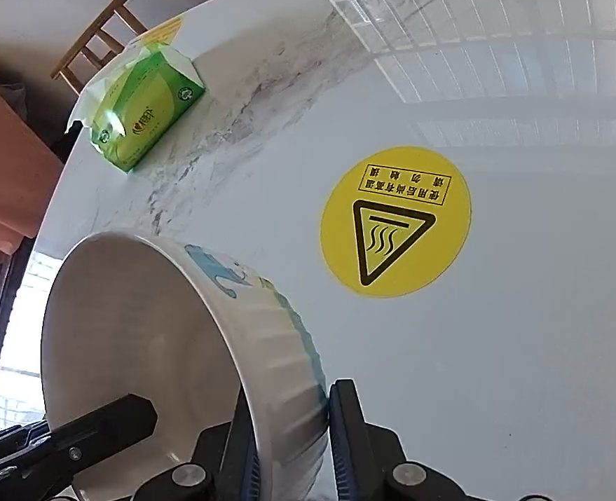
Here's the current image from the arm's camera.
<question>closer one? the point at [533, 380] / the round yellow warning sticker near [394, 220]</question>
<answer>The point at [533, 380].</answer>
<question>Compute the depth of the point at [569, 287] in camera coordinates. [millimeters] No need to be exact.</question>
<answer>179 mm.</answer>
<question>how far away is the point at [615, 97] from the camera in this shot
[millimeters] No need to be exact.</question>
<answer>191 mm.</answer>
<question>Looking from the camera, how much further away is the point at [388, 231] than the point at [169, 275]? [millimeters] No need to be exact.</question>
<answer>99 mm.</answer>
